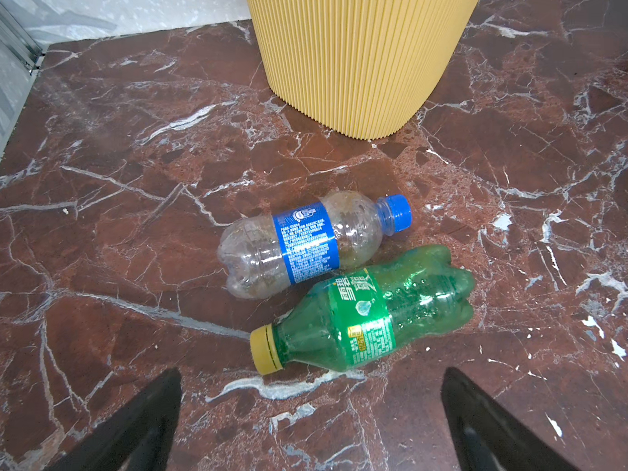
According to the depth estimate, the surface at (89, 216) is 27.6 cm from the camera.
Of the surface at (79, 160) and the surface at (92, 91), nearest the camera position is the surface at (79, 160).
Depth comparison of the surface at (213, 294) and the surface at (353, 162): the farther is the surface at (353, 162).
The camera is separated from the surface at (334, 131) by 31.2 cm.
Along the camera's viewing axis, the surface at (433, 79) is 28.9 cm out.
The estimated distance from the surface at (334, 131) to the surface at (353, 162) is 4.7 cm.
